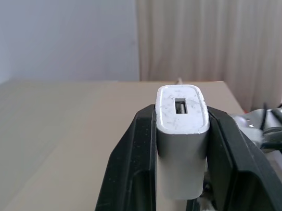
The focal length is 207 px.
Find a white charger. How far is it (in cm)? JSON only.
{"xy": [181, 137], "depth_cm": 7.9}
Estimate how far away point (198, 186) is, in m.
0.097
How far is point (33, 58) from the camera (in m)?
0.846
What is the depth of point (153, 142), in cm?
6.8
